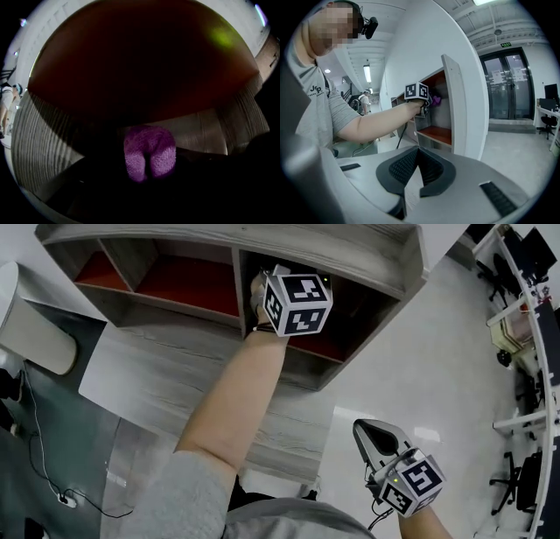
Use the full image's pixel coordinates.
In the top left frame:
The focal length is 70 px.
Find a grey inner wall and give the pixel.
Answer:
(199, 131)

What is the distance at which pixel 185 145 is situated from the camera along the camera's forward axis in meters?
0.106

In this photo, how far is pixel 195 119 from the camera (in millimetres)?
124

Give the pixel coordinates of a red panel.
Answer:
(144,65)

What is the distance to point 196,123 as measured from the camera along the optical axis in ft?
0.392
